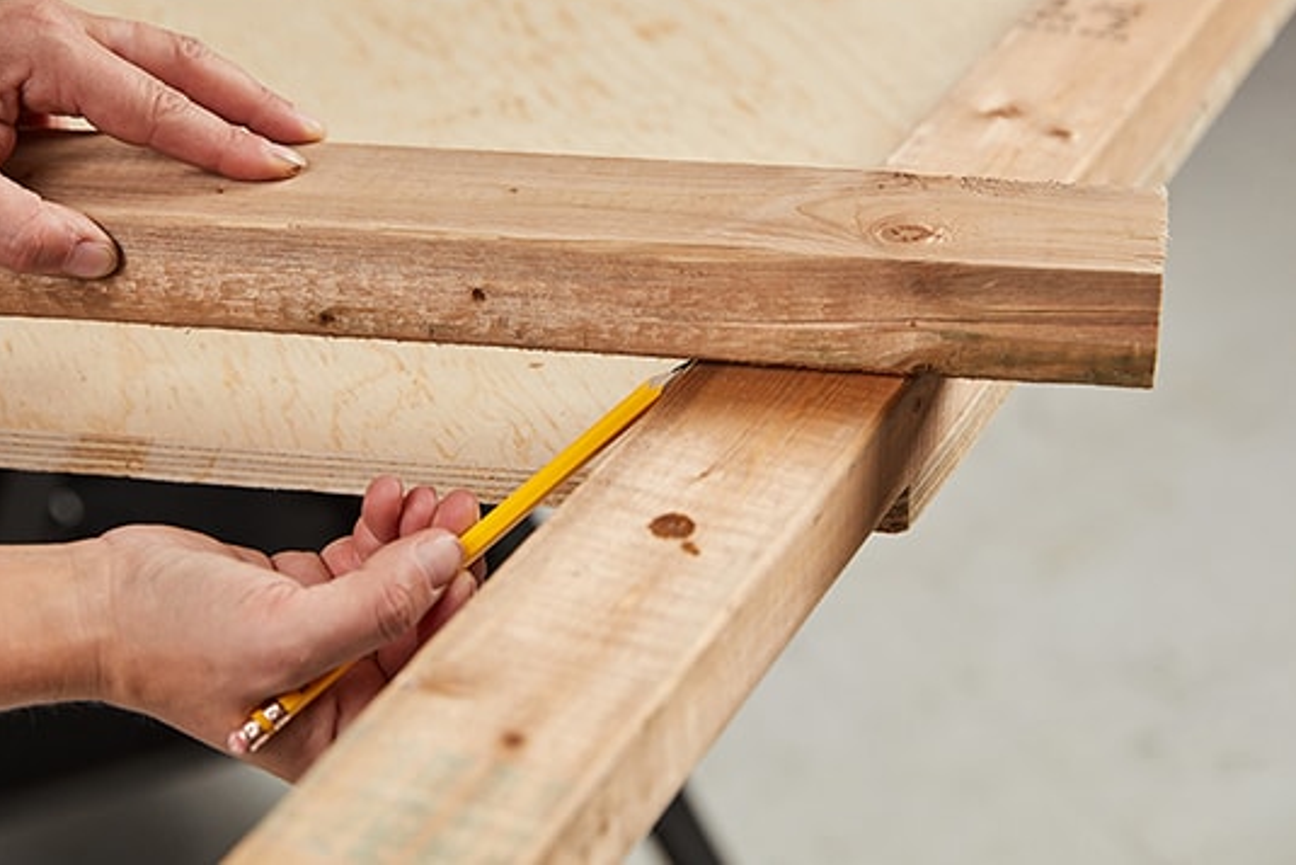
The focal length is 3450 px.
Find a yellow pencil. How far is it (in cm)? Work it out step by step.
Position in the image: (473, 548)
Edge pixels: (236, 752), (686, 364)
Size in pixels = √((686 - 236)² + (752 - 364)²) = 594 px
Real size ≈ 17.5 cm
Depth = focal length × real size / size in pixels = 3450 × 17.5 / 594 = 101.6 cm
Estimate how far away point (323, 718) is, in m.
0.996
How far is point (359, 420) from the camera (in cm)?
113.5
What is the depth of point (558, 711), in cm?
86.9
